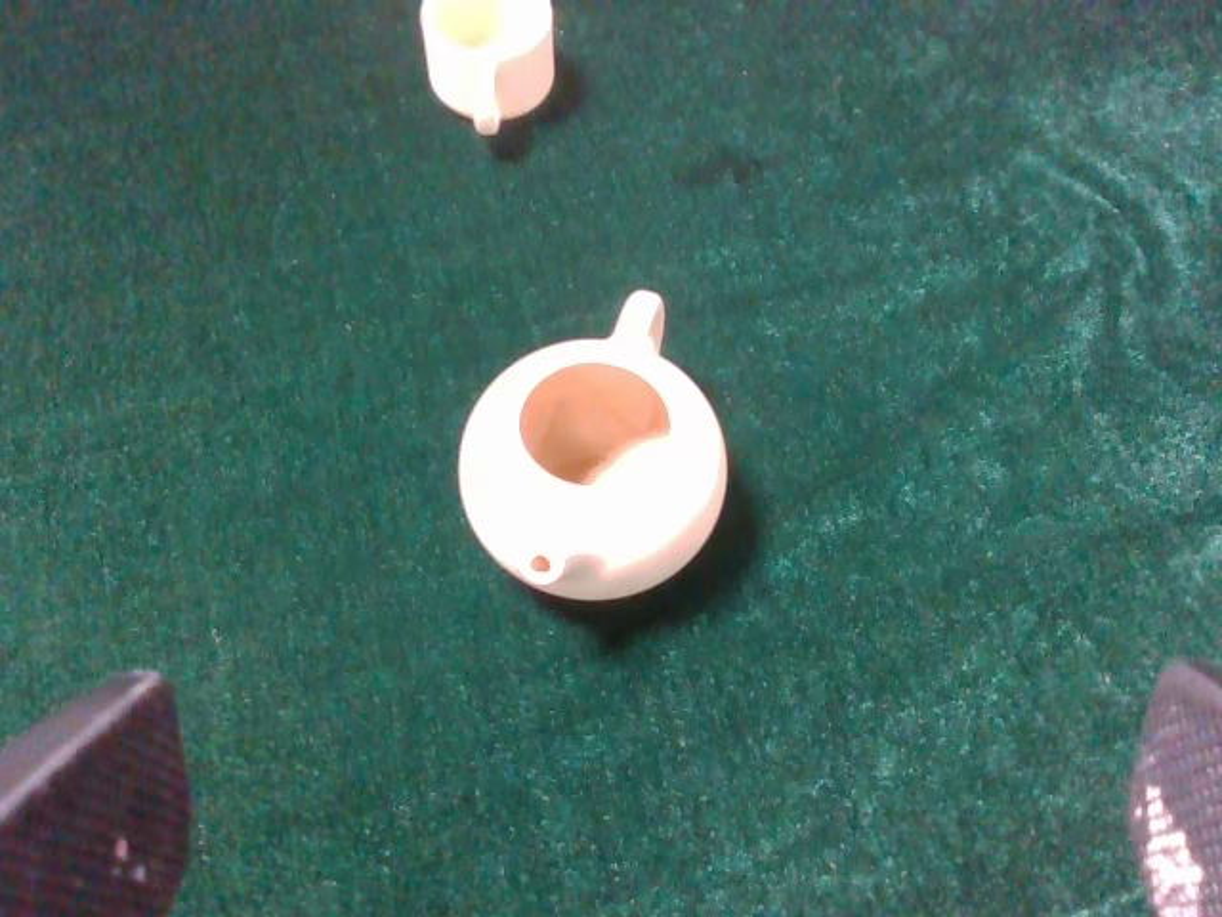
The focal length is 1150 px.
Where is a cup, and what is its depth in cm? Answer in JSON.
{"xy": [487, 54], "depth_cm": 46.0}
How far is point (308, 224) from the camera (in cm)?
47.0
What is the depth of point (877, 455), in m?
0.423
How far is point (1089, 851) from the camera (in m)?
0.358
